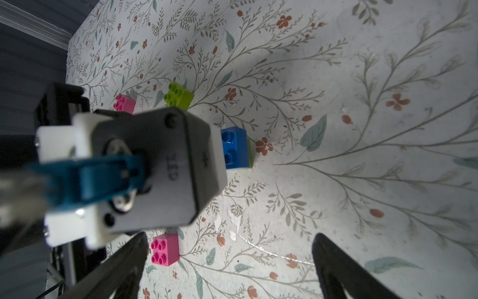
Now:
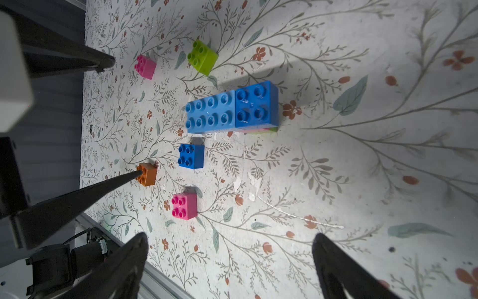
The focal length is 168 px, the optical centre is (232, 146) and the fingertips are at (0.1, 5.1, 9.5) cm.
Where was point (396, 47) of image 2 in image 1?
[346, 90]
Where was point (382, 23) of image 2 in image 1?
[332, 69]
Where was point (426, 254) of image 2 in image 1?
[402, 290]
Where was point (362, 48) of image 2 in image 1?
[319, 90]
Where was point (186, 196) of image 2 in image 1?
[166, 239]
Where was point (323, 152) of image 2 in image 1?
[295, 187]
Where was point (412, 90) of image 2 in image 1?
[365, 128]
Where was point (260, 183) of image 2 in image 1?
[240, 221]
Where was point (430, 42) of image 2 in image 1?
[372, 86]
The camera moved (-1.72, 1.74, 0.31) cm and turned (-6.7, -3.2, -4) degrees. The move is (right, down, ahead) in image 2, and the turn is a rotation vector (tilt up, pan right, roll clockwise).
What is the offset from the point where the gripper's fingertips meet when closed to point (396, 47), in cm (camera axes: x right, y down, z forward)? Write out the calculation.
In image 1: (346, 90)
Lens distortion: small, but non-square pixels can throw off triangulation
Estimated depth ≈ 12.9 cm
Right of the camera ≈ 12.7 cm
Down from the camera ≈ -7.1 cm
From the fingertips = (right, down, depth) − fingertips = (12.7, -7.1, 12.9) − (0.1, 5.1, 9.5) = (12.6, -12.2, 3.4) cm
Would closing now pinch that exact spot? no
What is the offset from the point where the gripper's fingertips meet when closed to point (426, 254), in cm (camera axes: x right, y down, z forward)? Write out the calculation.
In image 1: (402, 290)
Lens distortion: small
Corrected for the turn = (402, 290) rotated by (6.7, 3.2, 4) degrees = (395, 276)
Parallax in x = 395 − 426 = -31 px
Pixels from centre = 395 − 232 = 163 px
Depth = (focal length × move right − pixels from centre × move ahead) / parallax = (168 × (-1.72) − 163 × 0.31) / (-31) = (-288.96 − 50.53) / (-31) = -339.49 / (-31) = 11.0 cm
Right of the camera ≈ 12.8 cm
Down from the camera ≈ 6.6 cm
From the fingertips = (right, down, depth) − fingertips = (12.8, 6.6, 11.0) − (0.1, 5.1, 9.5) = (12.7, 1.5, 1.5) cm
Would closing now pinch that exact spot? no
